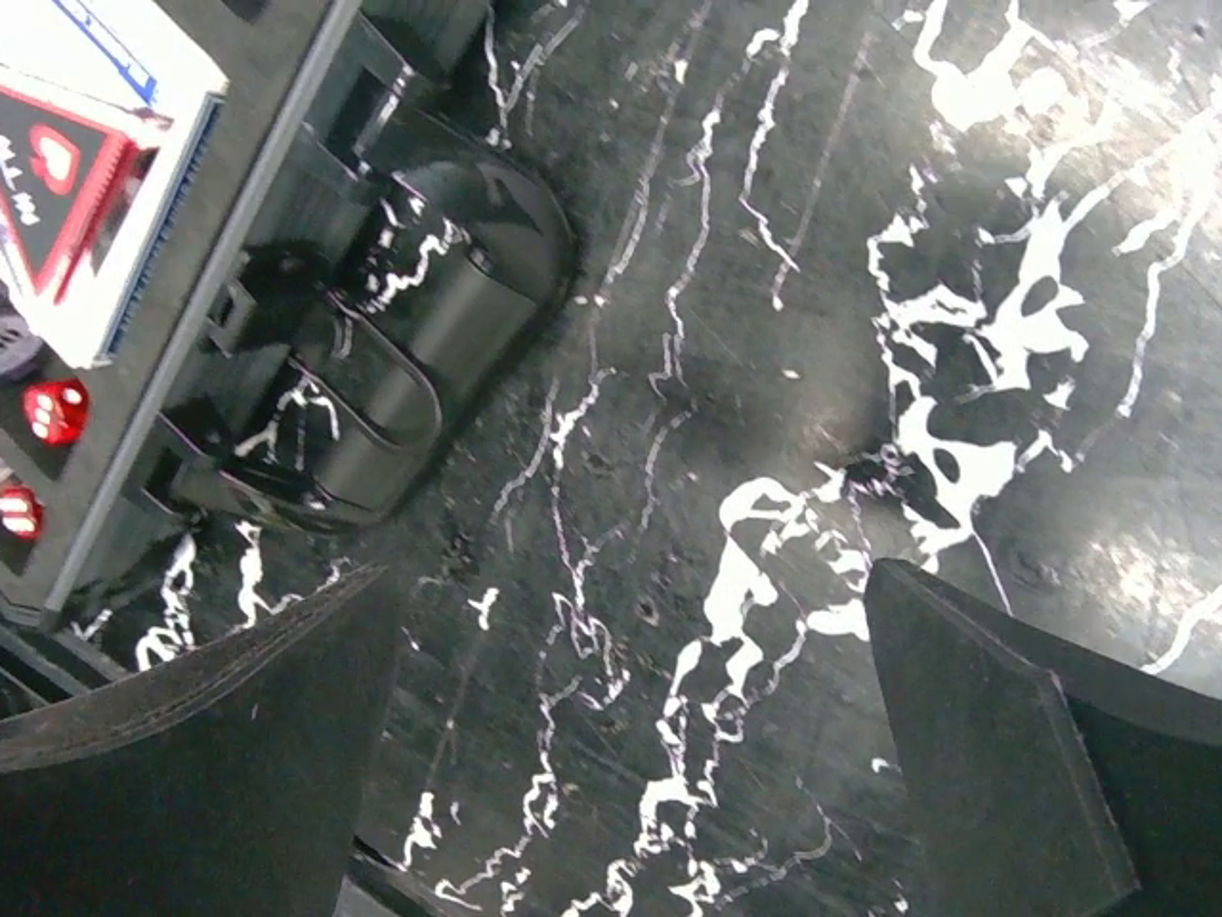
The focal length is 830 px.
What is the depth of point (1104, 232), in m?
0.172
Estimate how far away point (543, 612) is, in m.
0.257
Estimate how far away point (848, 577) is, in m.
0.215
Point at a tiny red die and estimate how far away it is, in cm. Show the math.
Pixel: (58, 400)
Edges: (56, 381), (56, 444)
Apparent span = 444 - 381 = 63 px
Physical span ~ 1.9 cm
Depth = focal length * physical span / apparent span = 830 * 1.9 / 63 = 25.0 cm
